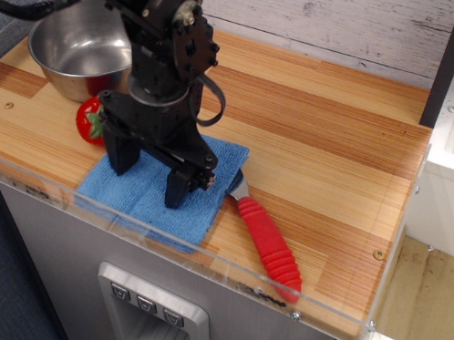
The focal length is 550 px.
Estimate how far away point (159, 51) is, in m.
0.32
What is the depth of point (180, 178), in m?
0.38
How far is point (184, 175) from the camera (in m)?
0.38
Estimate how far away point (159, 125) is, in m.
0.36
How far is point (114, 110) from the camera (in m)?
0.39
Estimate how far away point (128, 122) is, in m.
0.39
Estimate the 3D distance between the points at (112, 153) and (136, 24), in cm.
12.1
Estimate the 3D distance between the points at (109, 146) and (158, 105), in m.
0.09
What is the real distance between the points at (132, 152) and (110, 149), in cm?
2.6
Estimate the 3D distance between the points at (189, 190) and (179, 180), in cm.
1.3
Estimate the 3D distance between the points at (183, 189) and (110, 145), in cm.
6.7
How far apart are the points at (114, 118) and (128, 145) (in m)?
0.03
